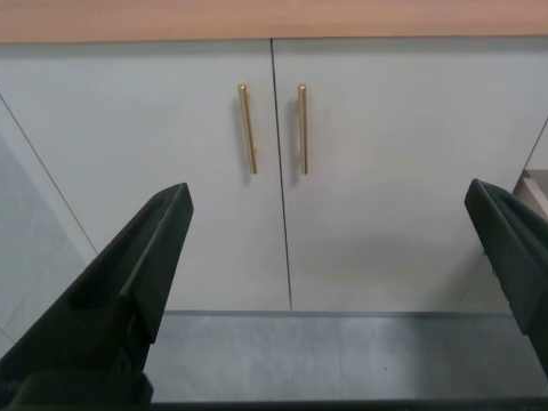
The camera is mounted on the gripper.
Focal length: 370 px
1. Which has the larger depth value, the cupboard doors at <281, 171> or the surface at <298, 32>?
the cupboard doors at <281, 171>
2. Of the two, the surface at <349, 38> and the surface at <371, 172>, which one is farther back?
the surface at <371, 172>
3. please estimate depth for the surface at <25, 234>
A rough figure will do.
660 mm
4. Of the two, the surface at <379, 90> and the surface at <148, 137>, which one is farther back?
the surface at <148, 137>
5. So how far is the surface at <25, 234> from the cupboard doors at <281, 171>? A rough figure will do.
449 mm
